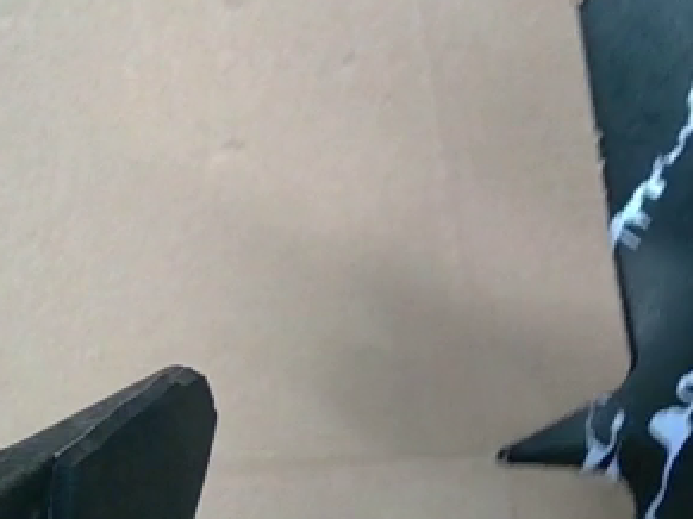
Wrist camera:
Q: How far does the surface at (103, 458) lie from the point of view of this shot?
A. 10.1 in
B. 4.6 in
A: B
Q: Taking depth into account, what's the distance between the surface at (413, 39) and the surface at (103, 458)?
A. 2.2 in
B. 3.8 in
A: B
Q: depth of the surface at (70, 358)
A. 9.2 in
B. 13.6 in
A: A
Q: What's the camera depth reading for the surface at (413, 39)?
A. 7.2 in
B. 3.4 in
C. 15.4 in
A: A
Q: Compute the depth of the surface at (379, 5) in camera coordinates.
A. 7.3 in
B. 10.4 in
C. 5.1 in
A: A
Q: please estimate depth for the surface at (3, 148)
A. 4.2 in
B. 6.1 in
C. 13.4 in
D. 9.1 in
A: D
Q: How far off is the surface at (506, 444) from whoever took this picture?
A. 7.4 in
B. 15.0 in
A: A
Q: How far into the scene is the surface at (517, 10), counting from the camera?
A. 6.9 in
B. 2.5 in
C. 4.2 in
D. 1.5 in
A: A
